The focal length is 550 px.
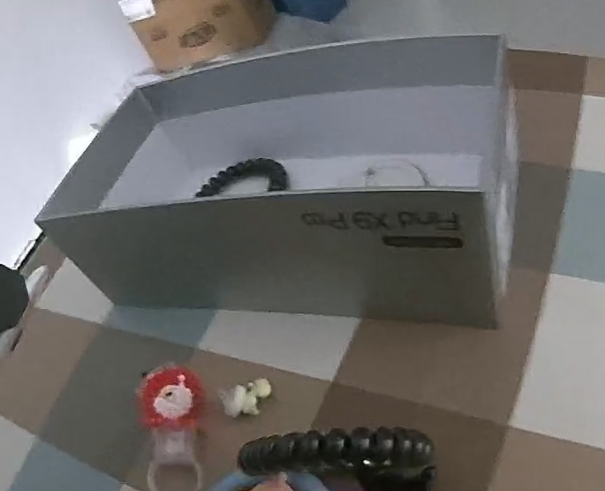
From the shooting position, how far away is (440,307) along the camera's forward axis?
7.11 inches

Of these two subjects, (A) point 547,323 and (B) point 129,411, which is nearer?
(A) point 547,323

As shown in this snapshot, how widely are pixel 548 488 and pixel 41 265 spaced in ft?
0.982

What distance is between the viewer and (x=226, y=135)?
0.284m

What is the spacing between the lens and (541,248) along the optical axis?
0.195 meters

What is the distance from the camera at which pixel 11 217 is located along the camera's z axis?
40.49 inches

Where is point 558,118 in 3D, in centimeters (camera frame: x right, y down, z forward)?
(12.2, -6.9, 24.4)

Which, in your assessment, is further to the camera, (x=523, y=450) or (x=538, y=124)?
(x=538, y=124)

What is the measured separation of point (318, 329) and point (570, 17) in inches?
50.16

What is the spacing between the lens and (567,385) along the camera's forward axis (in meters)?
0.155

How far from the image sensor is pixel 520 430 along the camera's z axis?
15.1cm

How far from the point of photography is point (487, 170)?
146mm

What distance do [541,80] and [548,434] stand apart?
201 mm

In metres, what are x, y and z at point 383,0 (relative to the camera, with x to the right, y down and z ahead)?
(0.214, -0.711, 1.432)

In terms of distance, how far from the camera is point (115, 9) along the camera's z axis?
1152 mm

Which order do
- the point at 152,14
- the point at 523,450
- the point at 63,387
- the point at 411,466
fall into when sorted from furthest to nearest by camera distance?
1. the point at 152,14
2. the point at 63,387
3. the point at 523,450
4. the point at 411,466

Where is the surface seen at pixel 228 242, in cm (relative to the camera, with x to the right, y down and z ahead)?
(-2.6, -0.2, 19.0)

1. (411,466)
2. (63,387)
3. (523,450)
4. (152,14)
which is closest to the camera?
(411,466)

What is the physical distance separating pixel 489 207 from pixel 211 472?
128 millimetres

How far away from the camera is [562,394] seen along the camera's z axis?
6.06 inches

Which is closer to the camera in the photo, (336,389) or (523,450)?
(523,450)

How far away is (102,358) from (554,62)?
0.286 m

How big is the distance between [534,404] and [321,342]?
0.266 feet
